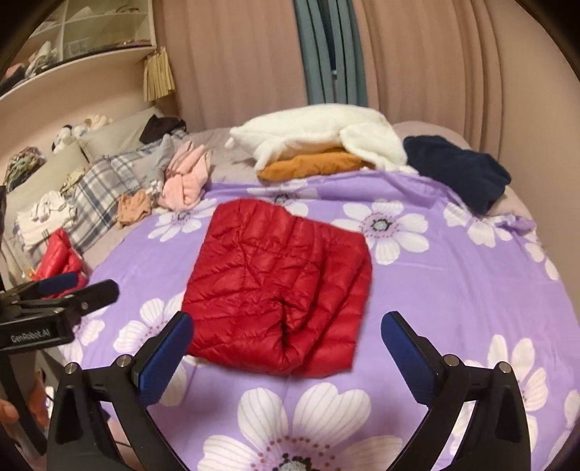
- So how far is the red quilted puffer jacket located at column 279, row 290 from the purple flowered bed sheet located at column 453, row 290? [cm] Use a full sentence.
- The straight-line distance between the red quilted puffer jacket located at column 279, row 290 and the purple flowered bed sheet located at column 453, row 290 is 30.9 cm.
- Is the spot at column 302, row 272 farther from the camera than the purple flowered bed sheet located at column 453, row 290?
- No.
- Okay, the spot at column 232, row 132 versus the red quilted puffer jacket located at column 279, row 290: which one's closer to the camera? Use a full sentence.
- The spot at column 232, row 132 and the red quilted puffer jacket located at column 279, row 290 differ in depth, and the closer of them is the red quilted puffer jacket located at column 279, row 290.
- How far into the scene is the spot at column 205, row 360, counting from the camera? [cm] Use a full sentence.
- The spot at column 205, row 360 is at a depth of 29.3 cm.
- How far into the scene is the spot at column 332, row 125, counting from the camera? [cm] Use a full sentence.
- The camera sees the spot at column 332, row 125 at a depth of 57.4 cm.
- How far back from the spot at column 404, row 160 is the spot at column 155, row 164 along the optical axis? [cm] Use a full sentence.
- Relative to the camera, the spot at column 155, row 164 is deeper than the spot at column 404, row 160 by 9.7 cm.
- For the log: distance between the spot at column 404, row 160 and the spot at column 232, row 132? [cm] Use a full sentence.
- The distance from the spot at column 404, row 160 to the spot at column 232, row 132 is 54.2 cm.
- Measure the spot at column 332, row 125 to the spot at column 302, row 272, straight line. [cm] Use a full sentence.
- Measured in 3D, the distance from the spot at column 332, row 125 to the spot at column 302, row 272 is 50.9 cm.
